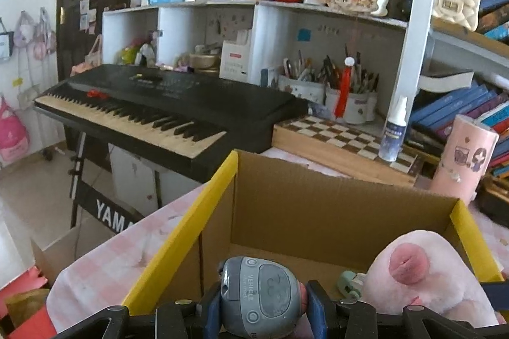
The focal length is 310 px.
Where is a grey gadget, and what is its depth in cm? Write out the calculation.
Pixel: (261, 297)
Endpoints: (221, 299), (301, 298)
Size in pixels = √((301 − 221)² + (299 − 298)²) = 80 px
Actual size ≈ 3.3 cm
Depth = focal length × actual size / size in pixels = 310 × 3.3 / 80 = 12.8 cm
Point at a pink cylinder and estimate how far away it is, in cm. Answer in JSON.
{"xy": [472, 140], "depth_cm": 40.9}
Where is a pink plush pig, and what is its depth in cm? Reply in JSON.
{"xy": [419, 269], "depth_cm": 14.5}
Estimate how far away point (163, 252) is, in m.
0.167
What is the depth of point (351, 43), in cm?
77.6
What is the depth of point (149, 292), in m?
0.152
